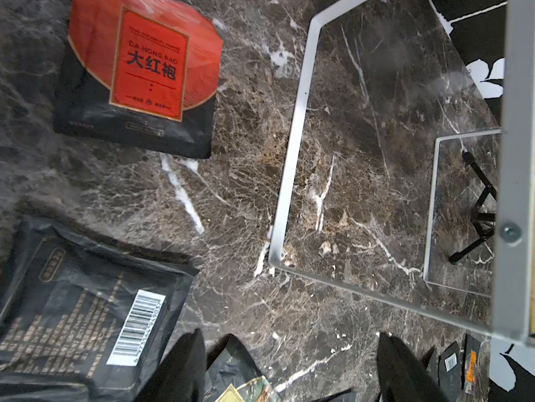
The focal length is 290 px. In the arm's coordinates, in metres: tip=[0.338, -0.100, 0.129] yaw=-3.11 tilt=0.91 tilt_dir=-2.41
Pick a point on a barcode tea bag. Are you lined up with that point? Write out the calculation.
Barcode tea bag: at (62, 344)
Where the gripper would land, going straight down: (174, 285)
Offset right in the picture ≈ -0.051 m
Offset up in the picture ≈ -0.016 m
Picture right, in the arm's axes = (cos(yaw), sin(yaw)) = (cos(-3.11), sin(-3.11)) = (-1.000, -0.032)
Picture up, in the arm's axes = (-sin(yaw), cos(yaw)) = (0.032, -1.000)
Move = offset right × picture right + offset up × picture up = -0.051 × (-1.000, -0.032) + (-0.016) × (0.032, -1.000) = (0.050, 0.018) m
Target = tip + move = (0.338, -0.100) + (0.050, 0.018) = (0.388, -0.082) m
Distance to move = √(0.050² + 0.018²) = 0.053 m
Lined up (within 0.02 m)? 0.053 ≥ 0.02, so no
